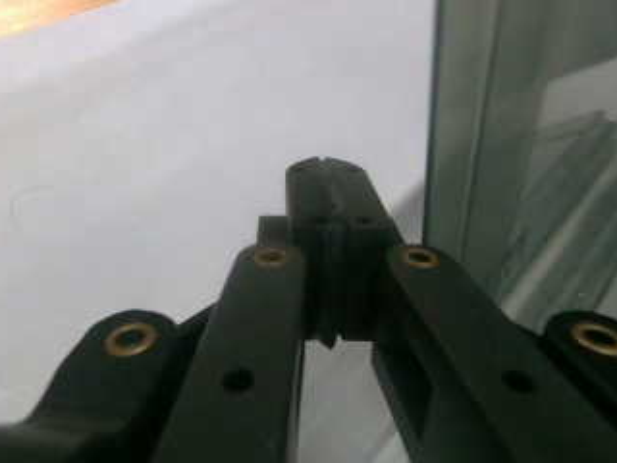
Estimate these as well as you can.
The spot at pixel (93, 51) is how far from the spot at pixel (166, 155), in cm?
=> ~5.8cm
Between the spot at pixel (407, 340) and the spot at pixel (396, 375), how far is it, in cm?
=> ~0.9cm
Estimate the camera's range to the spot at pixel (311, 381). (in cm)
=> ~13.8cm
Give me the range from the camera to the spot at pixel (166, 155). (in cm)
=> ~15.8cm
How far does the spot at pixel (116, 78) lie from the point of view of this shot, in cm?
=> ~16.6cm
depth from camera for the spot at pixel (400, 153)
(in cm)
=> ~19.1cm
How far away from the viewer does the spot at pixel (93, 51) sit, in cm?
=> ~16.8cm
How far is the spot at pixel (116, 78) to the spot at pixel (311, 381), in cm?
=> ~13.9cm
